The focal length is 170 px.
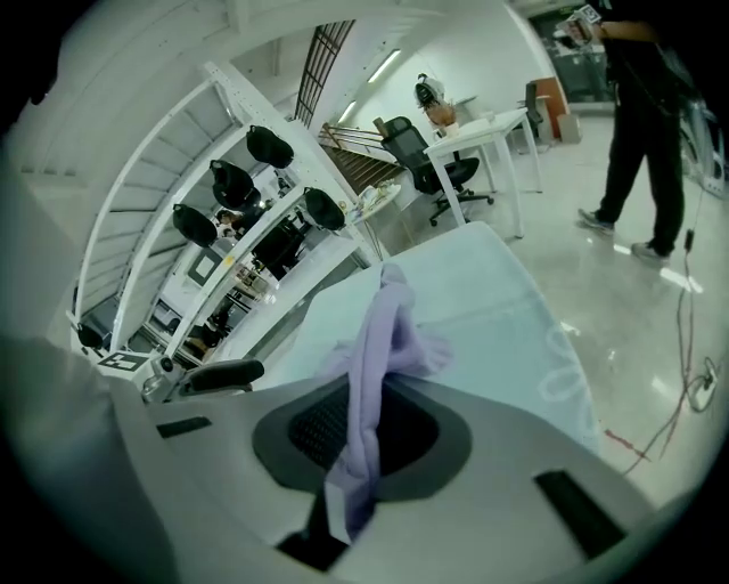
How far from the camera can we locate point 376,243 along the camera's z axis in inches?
56.97

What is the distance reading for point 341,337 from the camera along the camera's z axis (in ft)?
1.361

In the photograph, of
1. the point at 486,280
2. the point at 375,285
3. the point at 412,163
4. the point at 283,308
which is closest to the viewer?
the point at 486,280

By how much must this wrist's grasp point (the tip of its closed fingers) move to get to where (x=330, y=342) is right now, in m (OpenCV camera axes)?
(-0.085, 0.086, 0.316)

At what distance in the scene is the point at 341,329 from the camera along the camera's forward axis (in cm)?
43.8

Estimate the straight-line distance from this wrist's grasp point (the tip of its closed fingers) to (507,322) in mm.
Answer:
240

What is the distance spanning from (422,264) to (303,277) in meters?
0.869

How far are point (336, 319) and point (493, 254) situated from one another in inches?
16.37

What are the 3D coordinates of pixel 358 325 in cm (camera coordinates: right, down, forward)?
(-2.1, 9.0, 40.8)

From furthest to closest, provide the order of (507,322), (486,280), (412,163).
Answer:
(412,163) > (486,280) > (507,322)

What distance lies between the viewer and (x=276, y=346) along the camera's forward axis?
5.394 feet

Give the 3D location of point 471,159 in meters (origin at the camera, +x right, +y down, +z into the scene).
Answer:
(0.959, -1.194, 1.218)

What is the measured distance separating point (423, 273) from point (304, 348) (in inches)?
15.22

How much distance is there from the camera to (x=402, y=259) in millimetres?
474

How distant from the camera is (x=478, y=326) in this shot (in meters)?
0.236

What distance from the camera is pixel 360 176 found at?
3667 millimetres

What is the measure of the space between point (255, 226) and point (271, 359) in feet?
4.494

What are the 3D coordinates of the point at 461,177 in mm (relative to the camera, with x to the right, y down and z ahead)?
(795, -932, 1186)

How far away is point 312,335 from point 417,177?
5.402ft

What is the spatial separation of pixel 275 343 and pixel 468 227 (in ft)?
6.234

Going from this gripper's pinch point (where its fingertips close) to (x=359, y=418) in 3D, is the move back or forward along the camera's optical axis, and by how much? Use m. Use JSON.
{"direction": "back", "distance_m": 0.020}

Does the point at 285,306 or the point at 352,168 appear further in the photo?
the point at 352,168

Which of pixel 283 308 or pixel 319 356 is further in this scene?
pixel 283 308

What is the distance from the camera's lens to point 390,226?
1743 millimetres

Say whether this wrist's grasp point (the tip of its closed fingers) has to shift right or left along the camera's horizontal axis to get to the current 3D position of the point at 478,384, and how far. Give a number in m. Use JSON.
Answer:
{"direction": "right", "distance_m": 0.151}

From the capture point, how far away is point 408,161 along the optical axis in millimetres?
1389

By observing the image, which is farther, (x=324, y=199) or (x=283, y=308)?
(x=283, y=308)
